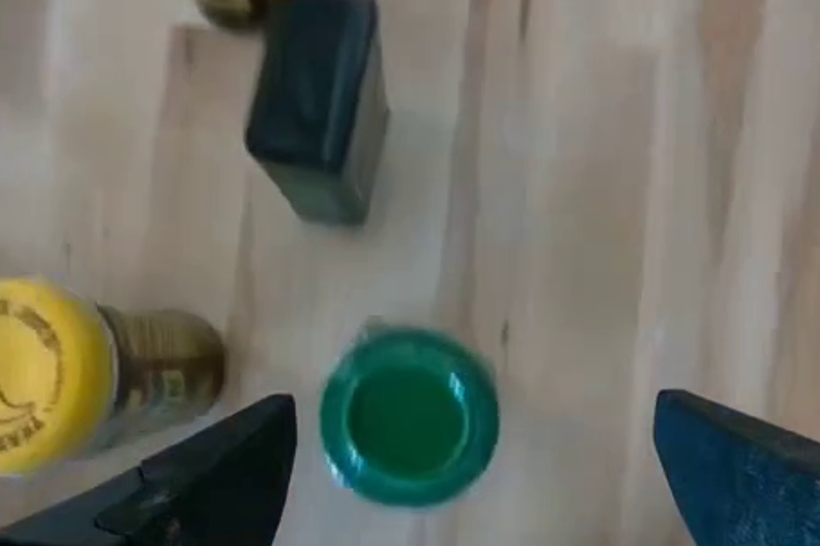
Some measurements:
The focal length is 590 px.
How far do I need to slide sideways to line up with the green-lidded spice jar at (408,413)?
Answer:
The lateral move that lines the hand up with the green-lidded spice jar at (408,413) is 1.2 cm to the left.
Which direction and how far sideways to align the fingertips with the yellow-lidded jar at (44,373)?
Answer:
Laterally, the yellow-lidded jar at (44,373) lies away from the gripper tips by 10.1 cm to the left.
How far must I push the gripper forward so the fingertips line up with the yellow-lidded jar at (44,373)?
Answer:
The approach-axis offset between the TCP and the yellow-lidded jar at (44,373) is 3.1 cm.
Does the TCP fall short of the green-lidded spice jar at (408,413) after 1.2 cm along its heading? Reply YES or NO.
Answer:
YES
